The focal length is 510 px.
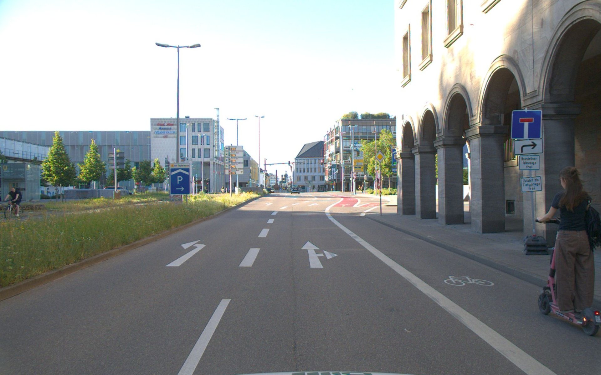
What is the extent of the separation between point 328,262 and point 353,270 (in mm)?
1051

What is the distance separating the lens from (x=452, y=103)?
18.3m

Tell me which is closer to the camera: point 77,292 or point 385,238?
point 77,292

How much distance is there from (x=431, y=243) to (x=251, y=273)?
6.91 metres

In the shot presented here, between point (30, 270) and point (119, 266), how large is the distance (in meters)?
1.97

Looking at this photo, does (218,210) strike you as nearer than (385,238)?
No

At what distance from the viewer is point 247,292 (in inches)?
293

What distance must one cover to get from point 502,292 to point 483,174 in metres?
8.26

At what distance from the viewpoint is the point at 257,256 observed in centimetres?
1125

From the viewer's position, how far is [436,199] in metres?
22.5

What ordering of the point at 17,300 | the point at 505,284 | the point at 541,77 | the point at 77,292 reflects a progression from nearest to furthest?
the point at 17,300
the point at 77,292
the point at 505,284
the point at 541,77

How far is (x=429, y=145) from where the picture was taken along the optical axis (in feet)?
73.8

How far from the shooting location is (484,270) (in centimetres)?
967

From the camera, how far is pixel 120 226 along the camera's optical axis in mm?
13179

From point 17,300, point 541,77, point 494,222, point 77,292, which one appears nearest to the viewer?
point 17,300

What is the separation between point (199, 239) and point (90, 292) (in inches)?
291

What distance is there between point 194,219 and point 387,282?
43.4ft

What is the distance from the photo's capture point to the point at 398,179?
1060 inches

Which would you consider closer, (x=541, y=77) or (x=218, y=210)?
(x=541, y=77)

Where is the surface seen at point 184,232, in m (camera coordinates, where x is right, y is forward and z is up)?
(-3.99, 16.65, -1.52)

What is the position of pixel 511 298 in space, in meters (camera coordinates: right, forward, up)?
(2.93, 7.16, -1.55)

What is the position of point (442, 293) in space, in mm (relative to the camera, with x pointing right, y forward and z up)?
(2015, 7431, -1537)

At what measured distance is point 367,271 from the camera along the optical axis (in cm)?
948
